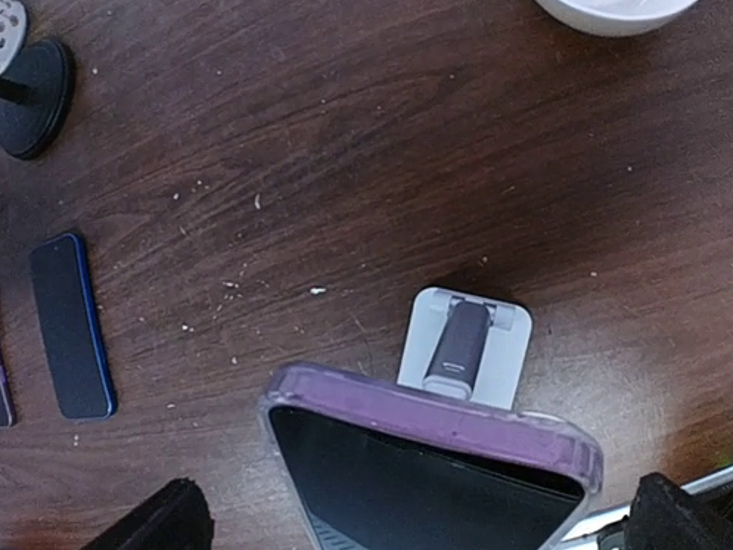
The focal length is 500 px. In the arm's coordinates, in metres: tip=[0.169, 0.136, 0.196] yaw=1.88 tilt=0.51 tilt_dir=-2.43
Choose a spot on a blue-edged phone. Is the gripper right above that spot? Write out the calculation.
Blue-edged phone: pixel (70, 326)
Spot straight below the gripper: (426, 496)
Offset right in the image: about -0.317 m
Offset up in the image: about 0.008 m
Image right, in the arm's axes = (cos(yaw), sin(yaw)) = (cos(1.88), sin(1.88)) = (-0.304, 0.953)
Image up, in the arm's axes = (-sin(yaw), cos(yaw)) = (-0.953, -0.304)
Move = offset right * image right + offset up * image up = -0.317 * (-0.304, 0.953) + 0.008 * (-0.953, -0.304) = (0.089, -0.305) m
Target = tip + move = (0.169, 0.136) + (0.089, -0.305) = (0.258, -0.169) m
Length of the move = sqrt(0.089^2 + (-0.305)^2) = 0.318 m
Lined up (within 0.02 m)? 0.318 >= 0.02, so no
